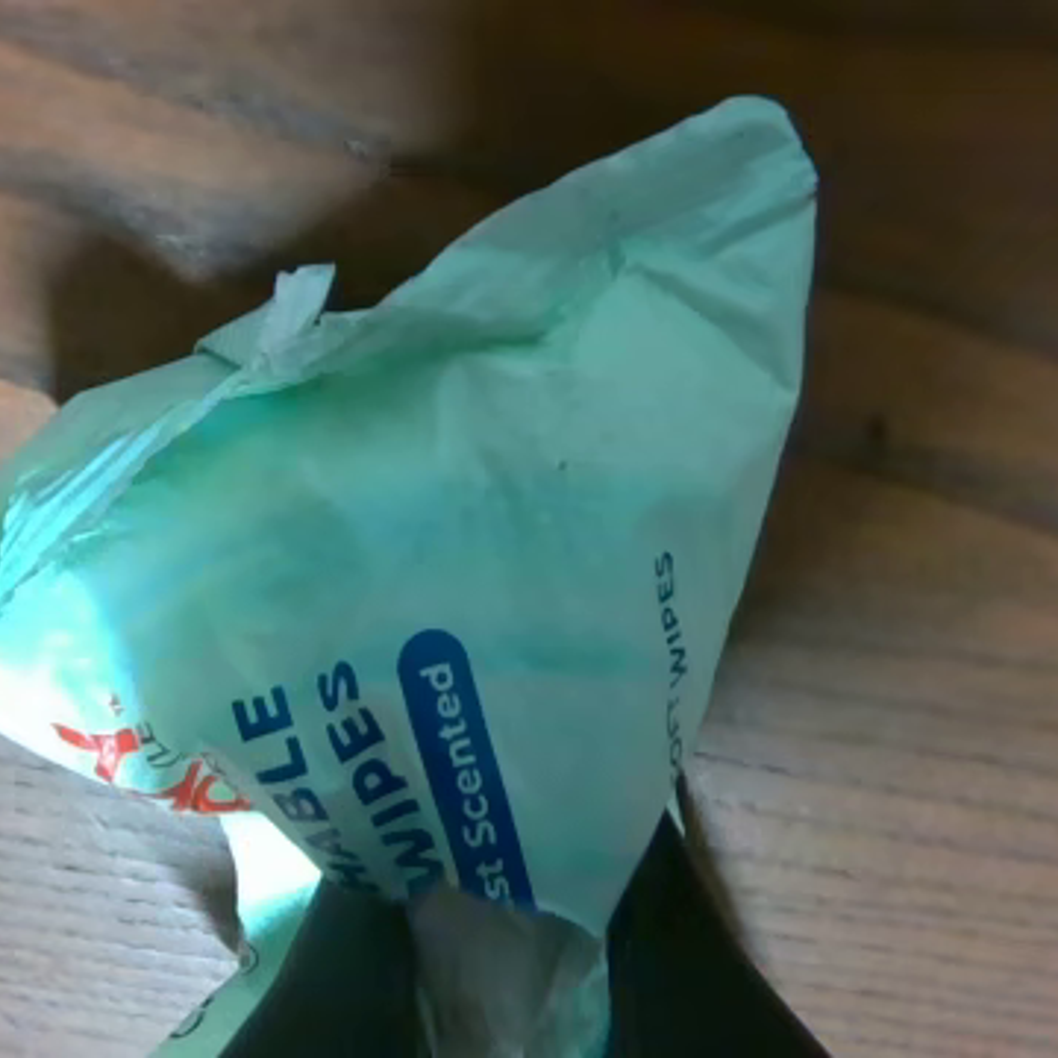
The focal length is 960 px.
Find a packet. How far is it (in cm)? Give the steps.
Location: (324, 592)
Edges: (265, 307), (544, 913)
Span in pixels = √((544 − 265)² + (913 − 307)²) = 667 px
Physical span ≈ 5.2 cm
Depth = focal length × physical span ÷ span in pixels = 960 × 5.2 ÷ 667 = 7.5 cm
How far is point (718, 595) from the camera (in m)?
0.07
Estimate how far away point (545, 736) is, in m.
0.07
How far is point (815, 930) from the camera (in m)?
0.11
